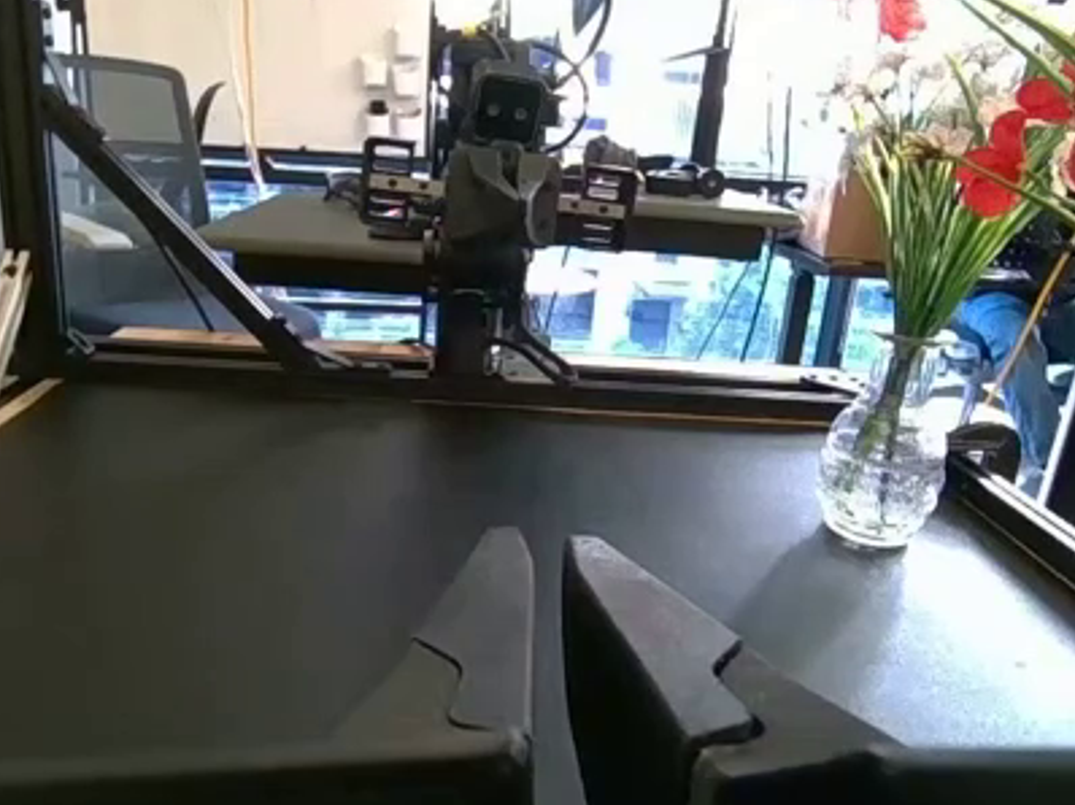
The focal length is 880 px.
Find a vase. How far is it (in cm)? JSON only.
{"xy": [881, 465], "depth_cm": 53.3}
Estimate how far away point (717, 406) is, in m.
0.78
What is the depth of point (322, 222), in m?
1.27
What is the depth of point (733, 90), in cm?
147.8
